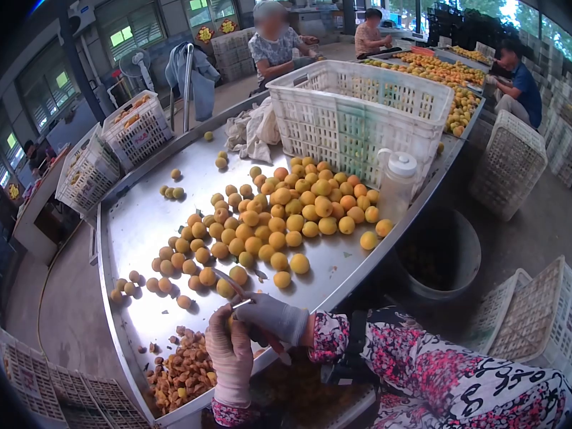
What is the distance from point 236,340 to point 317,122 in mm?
569

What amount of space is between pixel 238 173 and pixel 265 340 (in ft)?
1.942

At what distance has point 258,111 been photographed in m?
0.812

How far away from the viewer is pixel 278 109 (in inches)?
25.08

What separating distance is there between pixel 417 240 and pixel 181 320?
78.9cm

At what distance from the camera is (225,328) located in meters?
0.281

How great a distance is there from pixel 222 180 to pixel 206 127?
0.401 meters

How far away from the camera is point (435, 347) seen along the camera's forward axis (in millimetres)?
204

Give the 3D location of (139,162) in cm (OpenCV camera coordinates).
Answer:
(-76.7, -26.7, 92.9)

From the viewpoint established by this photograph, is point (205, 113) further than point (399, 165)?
Yes

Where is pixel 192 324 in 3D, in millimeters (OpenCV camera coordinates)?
(-234, 269, 459)

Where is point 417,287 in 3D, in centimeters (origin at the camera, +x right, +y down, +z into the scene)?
(31.7, 17.9, 43.9)

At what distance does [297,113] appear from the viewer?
60.4cm

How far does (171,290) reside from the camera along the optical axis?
51.6 centimetres

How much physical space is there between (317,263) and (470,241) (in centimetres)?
48.0

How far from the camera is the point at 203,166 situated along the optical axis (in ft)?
2.769

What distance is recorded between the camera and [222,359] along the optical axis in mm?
252

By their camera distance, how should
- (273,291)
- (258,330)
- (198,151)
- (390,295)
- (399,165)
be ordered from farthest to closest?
(198,151), (390,295), (273,291), (399,165), (258,330)

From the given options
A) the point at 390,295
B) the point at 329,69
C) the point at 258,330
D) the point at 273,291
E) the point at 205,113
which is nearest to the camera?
the point at 258,330

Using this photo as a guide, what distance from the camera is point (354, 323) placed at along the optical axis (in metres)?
0.279

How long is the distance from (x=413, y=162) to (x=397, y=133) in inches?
3.26

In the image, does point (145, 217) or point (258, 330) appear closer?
point (258, 330)
